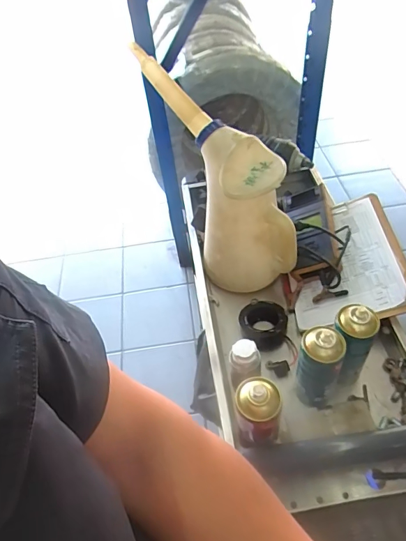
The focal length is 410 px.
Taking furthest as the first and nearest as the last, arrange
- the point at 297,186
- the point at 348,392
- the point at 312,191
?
the point at 297,186, the point at 312,191, the point at 348,392

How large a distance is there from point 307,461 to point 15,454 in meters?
0.53

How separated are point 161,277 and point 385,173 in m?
1.36

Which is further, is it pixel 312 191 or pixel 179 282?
pixel 179 282

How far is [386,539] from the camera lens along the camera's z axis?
48.8 cm

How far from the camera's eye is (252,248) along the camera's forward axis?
2.542 ft

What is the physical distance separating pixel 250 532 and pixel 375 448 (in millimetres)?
339

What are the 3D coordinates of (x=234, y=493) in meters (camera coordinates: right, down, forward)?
(0.025, 0.177, 0.321)

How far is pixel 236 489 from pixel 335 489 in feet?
1.16

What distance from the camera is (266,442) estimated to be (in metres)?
0.60

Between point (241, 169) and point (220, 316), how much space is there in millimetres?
306

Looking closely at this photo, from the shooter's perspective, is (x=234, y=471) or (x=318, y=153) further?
(x=318, y=153)

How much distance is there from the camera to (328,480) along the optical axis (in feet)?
1.97

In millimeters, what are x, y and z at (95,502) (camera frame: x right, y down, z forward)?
(-55, 119, 207)

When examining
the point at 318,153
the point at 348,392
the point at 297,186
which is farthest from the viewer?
the point at 318,153

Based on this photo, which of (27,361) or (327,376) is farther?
(327,376)

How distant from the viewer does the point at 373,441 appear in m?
0.58

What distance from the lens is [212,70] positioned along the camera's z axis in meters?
1.41

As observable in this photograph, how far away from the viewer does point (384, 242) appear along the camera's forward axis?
0.80 meters

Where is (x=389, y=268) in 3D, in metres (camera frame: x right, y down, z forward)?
(0.351, -0.005, 0.762)

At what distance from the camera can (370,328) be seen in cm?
60.4

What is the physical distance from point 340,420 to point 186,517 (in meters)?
0.41

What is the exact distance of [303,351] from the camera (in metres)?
0.61
